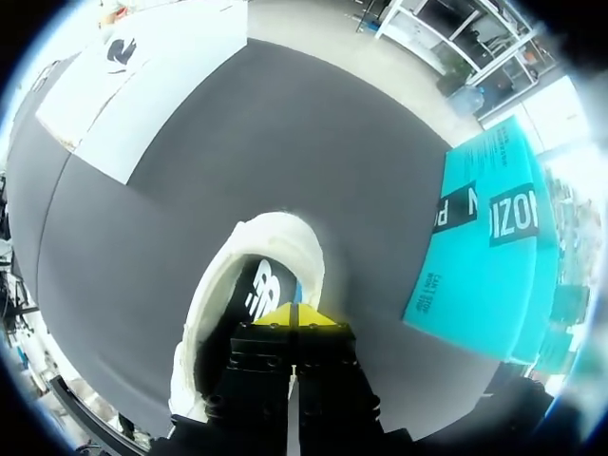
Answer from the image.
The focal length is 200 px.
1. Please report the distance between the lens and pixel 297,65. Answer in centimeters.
22.8
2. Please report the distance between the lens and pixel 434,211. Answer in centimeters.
23.5
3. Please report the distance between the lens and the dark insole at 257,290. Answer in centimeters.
11.9
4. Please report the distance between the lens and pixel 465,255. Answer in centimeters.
15.5
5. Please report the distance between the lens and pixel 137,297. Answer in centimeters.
16.6
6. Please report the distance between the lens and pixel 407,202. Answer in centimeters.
22.7
